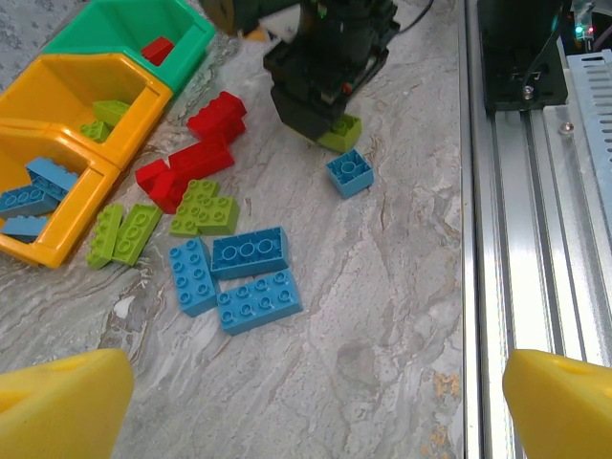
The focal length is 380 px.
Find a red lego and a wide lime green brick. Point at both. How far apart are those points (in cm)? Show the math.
Red lego: pixel (147, 172), depth ≈ 38.4 cm
Wide lime green brick: pixel (141, 222), depth ≈ 37.6 cm
Offset across the image ≈ 5.1 cm
Depth offset = 38.4 - 37.6 = 0.8 cm
Distance = sqrt(offset across the image^2 + depth offset^2) = sqrt(5.1^2 + 0.8^2) = 5.2 cm
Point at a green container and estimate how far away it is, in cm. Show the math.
Pixel: (111, 26)
Opposite edges: (78, 15), (204, 55)
Size in pixels = sqrt((204 - 78)^2 + (55 - 15)^2) = 132 px
True size ≈ 18.4 cm
Distance = focal length * true size / size in pixels = 380 * 18.4 / 132 = 53.0 cm
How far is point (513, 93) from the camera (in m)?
0.36
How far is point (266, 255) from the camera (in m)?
0.32
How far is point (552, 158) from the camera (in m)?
0.32
